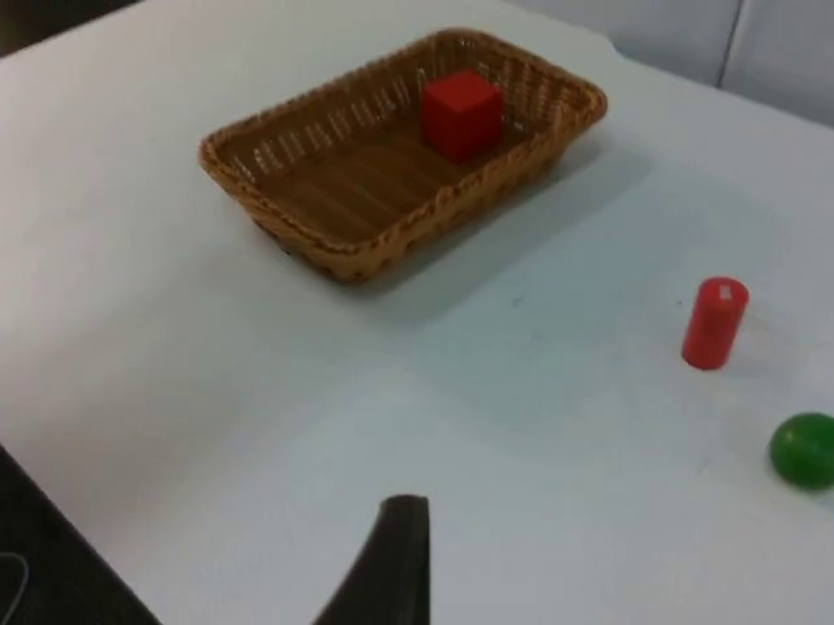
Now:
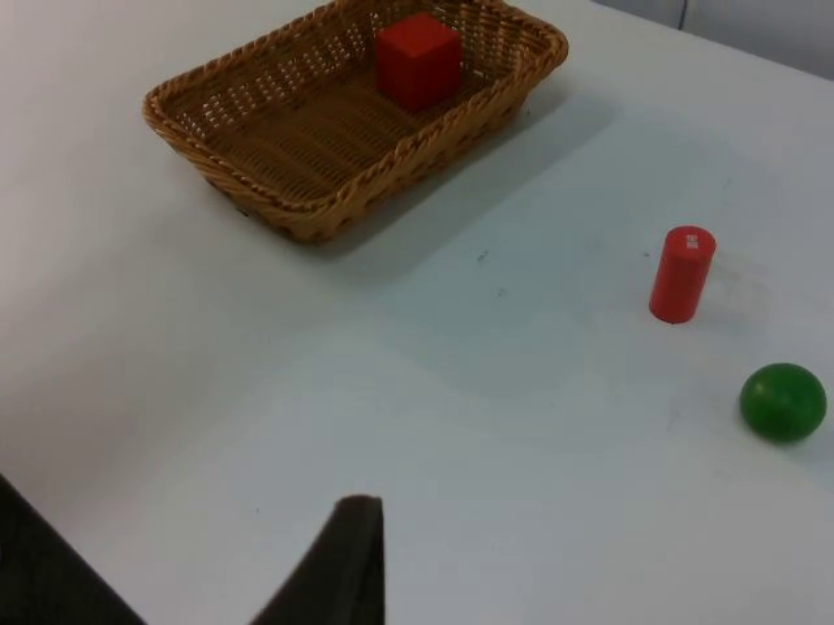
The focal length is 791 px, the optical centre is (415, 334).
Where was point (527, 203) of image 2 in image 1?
[562, 251]
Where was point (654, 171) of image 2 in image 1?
[688, 222]
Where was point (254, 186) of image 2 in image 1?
[300, 229]
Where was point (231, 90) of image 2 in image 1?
[282, 138]
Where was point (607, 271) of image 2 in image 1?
[640, 318]
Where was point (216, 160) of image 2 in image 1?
[266, 203]
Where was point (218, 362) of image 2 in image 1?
[260, 394]
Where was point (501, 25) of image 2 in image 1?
[543, 82]
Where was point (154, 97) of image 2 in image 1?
[209, 143]
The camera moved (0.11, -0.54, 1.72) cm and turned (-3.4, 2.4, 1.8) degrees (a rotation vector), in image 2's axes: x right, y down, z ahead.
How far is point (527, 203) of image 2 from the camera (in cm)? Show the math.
In image 1: (562, 251)
Lens distortion: small
Without the rotation = (562, 251) rotated by (3.4, -2.4, -1.8) degrees = (526, 200)
Shift in y = 200 - 203 = -3 px, too small to triangulate
Estimated depth: about 59.4 cm
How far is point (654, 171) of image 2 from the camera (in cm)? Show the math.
In image 1: (688, 222)
Lens distortion: small
Without the rotation = (688, 222) rotated by (3.4, -2.4, -1.8) degrees = (650, 167)
Shift in x = 650 - 654 = -4 px, too small to triangulate
Estimated depth: about 61.4 cm
